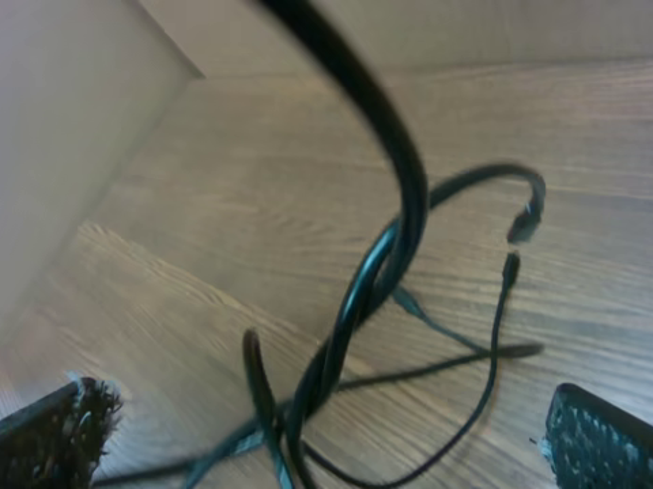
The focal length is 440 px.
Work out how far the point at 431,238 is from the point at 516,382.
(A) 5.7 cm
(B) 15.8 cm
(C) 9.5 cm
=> B
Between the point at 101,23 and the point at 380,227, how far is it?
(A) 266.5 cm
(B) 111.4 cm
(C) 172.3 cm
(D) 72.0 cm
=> D
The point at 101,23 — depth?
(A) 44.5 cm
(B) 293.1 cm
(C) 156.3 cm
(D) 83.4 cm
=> D
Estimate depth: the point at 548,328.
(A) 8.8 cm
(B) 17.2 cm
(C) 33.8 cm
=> C
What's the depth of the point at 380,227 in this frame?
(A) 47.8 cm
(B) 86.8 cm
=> A
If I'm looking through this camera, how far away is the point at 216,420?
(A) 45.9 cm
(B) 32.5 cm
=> A
